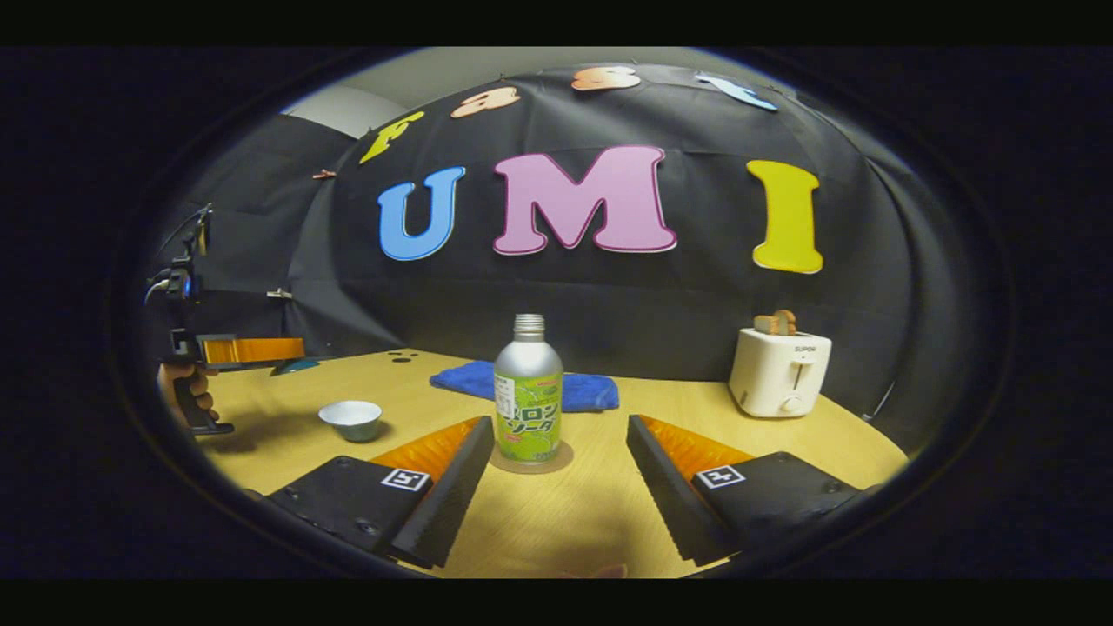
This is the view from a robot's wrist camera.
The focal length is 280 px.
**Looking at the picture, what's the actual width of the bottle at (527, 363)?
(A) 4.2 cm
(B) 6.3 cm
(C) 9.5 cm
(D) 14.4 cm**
B

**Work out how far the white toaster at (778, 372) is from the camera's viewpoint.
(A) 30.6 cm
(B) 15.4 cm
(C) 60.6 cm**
A

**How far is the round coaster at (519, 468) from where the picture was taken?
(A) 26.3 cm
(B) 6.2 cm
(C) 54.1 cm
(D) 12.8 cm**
A

